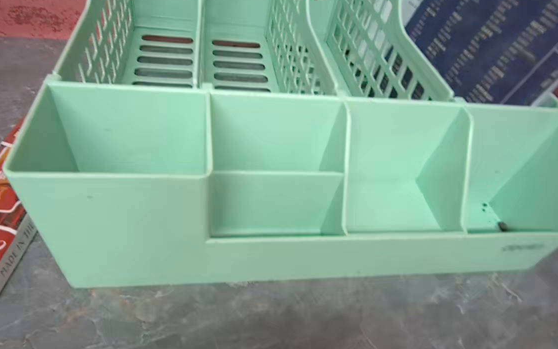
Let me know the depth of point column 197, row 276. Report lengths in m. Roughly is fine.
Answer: 0.20 m
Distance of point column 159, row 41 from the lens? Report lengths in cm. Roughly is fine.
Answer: 39 cm
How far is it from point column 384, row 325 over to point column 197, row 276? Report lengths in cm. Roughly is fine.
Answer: 12 cm
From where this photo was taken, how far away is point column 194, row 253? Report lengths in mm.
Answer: 181 mm
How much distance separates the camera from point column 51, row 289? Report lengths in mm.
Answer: 184 mm
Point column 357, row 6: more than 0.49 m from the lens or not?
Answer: no
